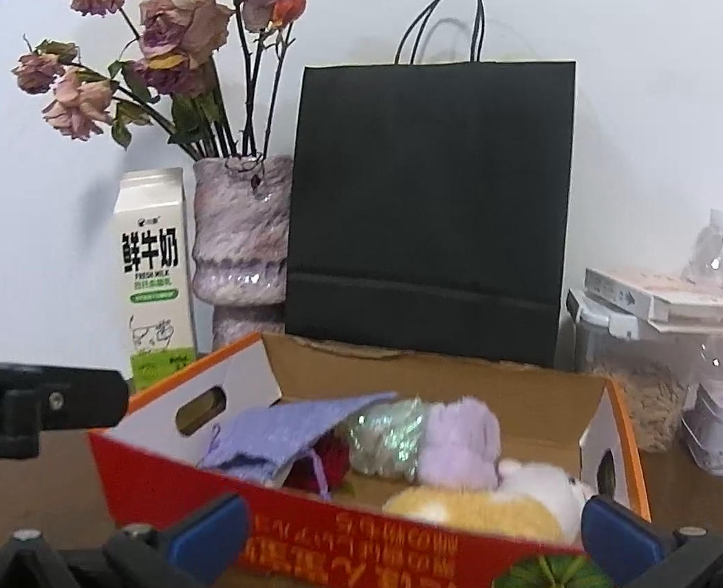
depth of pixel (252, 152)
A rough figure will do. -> ~19 in
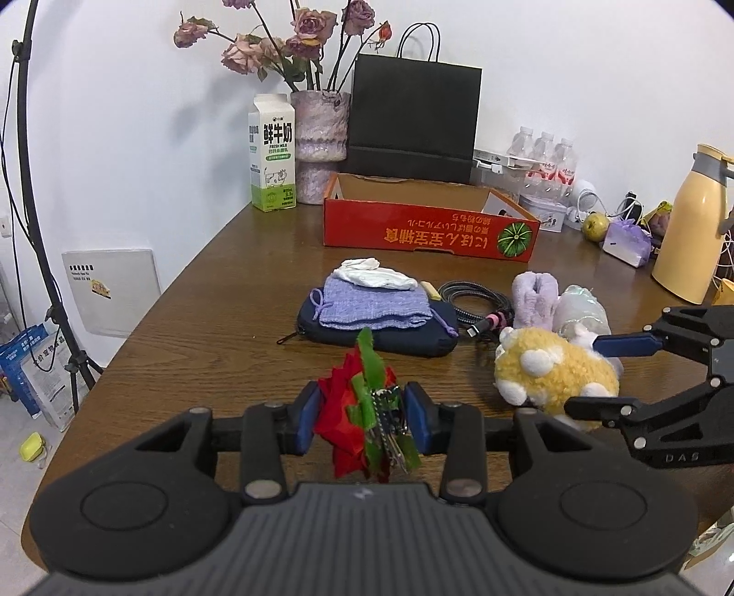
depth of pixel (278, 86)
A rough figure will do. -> ~26 in
